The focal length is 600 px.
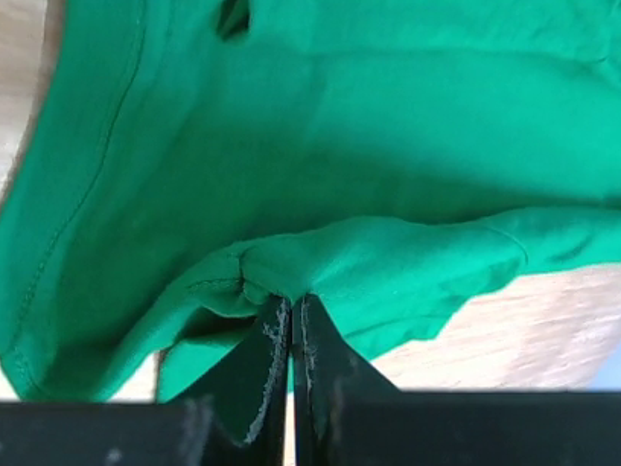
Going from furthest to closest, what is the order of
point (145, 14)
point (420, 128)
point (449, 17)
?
point (420, 128) → point (449, 17) → point (145, 14)

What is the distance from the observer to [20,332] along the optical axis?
6.85 inches

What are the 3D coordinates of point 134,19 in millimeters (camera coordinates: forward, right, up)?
(145, -43, 53)

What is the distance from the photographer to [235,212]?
20.5 cm

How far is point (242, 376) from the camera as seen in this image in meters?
0.09

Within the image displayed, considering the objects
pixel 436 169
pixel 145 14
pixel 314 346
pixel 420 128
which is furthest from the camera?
pixel 436 169

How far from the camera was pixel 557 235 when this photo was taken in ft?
1.19

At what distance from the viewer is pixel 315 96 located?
0.649 feet

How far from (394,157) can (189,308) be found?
0.11 m

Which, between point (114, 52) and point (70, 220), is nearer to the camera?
point (114, 52)

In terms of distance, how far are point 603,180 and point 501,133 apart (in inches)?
5.83

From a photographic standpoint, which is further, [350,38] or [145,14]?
[350,38]

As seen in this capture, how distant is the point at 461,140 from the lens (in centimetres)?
26.6

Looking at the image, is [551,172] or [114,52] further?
[551,172]

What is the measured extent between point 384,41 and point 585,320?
1.529 feet

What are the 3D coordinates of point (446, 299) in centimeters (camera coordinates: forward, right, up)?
(32.6, 7.4, -3.6)

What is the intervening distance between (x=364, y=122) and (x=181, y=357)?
11.0 cm

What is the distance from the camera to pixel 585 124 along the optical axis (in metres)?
0.33

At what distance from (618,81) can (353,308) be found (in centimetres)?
18.6

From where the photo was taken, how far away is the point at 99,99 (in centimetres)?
15.2

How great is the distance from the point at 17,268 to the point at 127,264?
0.107 ft

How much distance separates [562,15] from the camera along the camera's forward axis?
0.23 meters

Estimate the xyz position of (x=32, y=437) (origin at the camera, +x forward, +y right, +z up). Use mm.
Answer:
(32, -15, -11)
